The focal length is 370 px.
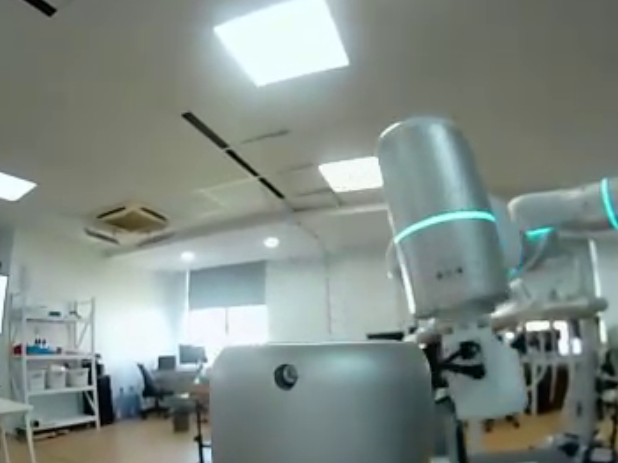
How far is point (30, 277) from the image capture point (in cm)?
390.8

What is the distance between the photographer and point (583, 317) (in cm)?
164.7

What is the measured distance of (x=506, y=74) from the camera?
6.781 feet

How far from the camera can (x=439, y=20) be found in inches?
68.09

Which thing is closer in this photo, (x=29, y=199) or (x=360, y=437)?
(x=360, y=437)

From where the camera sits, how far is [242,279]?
575.7 centimetres

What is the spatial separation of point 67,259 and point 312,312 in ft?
12.155

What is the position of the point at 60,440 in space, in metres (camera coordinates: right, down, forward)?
(-2.873, 2.118, 3.012)

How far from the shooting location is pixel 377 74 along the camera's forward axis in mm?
2229

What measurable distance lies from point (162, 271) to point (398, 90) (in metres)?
5.123

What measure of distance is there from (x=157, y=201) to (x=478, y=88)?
3.238 metres

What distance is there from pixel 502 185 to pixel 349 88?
2234 millimetres

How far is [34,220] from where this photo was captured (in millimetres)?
3771

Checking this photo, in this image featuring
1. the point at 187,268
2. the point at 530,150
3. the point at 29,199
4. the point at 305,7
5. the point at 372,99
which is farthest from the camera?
the point at 187,268

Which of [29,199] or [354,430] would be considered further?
[29,199]

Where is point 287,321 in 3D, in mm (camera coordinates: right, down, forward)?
(-318, 1320, 5399)

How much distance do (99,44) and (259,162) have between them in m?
1.832

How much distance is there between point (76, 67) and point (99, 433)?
4027 millimetres

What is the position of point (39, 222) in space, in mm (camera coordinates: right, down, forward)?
(-3367, -332, 3830)

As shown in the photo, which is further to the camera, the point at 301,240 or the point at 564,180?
the point at 301,240

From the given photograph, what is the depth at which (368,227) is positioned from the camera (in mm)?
4706

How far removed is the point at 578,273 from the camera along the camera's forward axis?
1.819 m

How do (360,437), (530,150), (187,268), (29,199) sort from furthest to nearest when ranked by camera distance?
(187,268)
(29,199)
(530,150)
(360,437)
